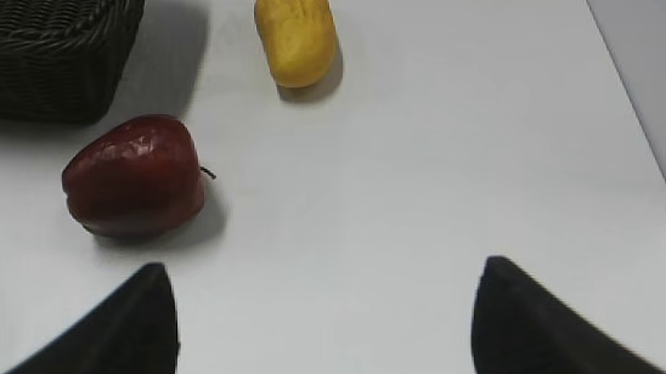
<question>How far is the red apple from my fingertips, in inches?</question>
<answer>9.5 in</answer>
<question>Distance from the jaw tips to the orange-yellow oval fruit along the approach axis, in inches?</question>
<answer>13.8 in</answer>
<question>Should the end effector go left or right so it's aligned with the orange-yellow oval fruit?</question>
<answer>Left</answer>
